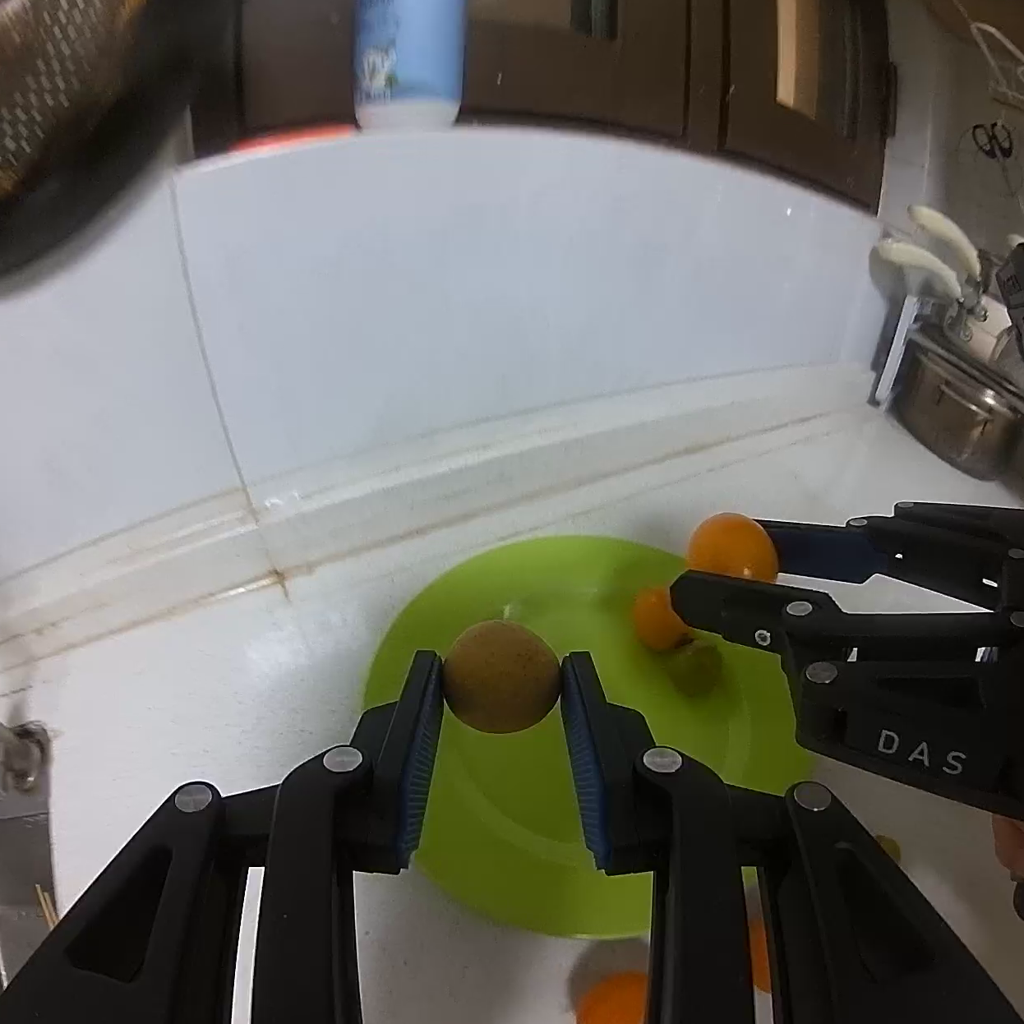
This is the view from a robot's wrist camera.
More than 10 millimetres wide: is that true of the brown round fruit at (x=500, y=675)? yes
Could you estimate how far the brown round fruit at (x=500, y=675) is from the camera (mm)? 104 millimetres
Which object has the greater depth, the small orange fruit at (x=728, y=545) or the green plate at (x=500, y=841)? the green plate
